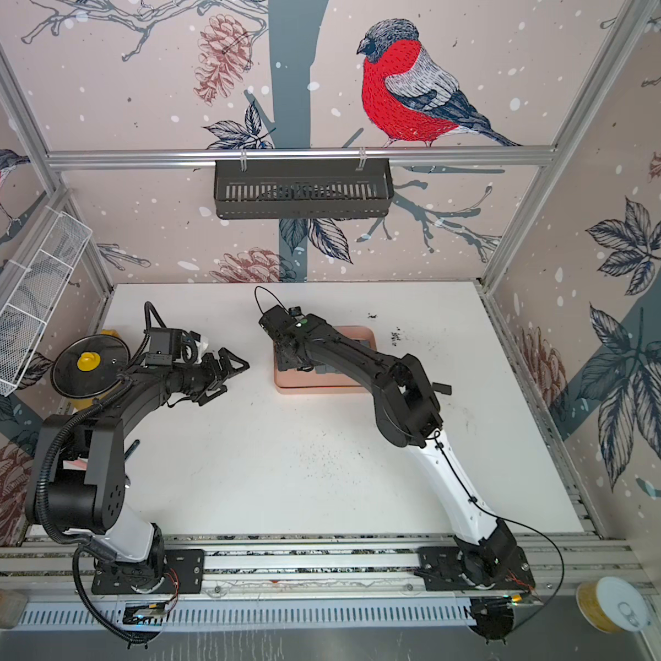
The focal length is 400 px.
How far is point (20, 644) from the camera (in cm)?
70.3
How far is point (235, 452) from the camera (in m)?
0.90
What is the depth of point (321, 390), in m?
1.00
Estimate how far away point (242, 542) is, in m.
0.80
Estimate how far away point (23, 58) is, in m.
0.80
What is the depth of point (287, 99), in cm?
88.1
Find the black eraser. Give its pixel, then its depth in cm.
(440, 388), 100.2 cm
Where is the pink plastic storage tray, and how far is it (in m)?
(302, 381), 1.002 m
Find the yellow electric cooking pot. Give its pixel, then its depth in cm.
(86, 368), 88.5 cm
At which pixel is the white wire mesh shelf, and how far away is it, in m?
(3, 358), 0.802 m
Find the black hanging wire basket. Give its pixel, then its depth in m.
(259, 192), 1.076 m
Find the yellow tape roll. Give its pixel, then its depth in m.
(609, 605), 0.670 m
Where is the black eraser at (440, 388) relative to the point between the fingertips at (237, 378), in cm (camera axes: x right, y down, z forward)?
49.9, 3.9, 9.7
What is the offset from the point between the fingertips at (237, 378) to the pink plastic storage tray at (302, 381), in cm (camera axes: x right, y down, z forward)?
15.5, 2.3, 9.7
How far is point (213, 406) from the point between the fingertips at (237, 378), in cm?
8.1
